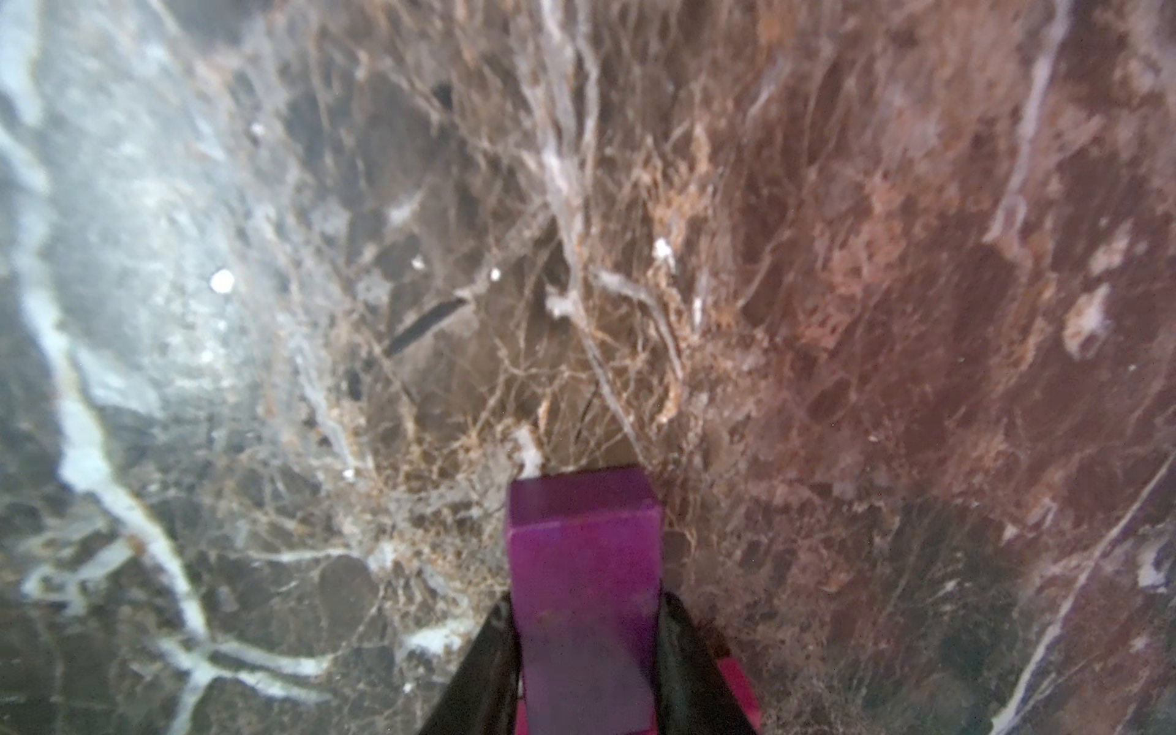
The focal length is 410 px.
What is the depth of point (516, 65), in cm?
6.1
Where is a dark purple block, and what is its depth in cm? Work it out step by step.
Location: (582, 522)
Opposite edges: (512, 601), (658, 601)
Size in pixels = 658 - 512 = 146 px
Physical size ≈ 2.9 cm
Distance = focal length · physical size / size in pixels = 410 · 2.9 / 146 = 8.1 cm
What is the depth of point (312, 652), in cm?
9.2
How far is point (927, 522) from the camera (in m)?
0.111
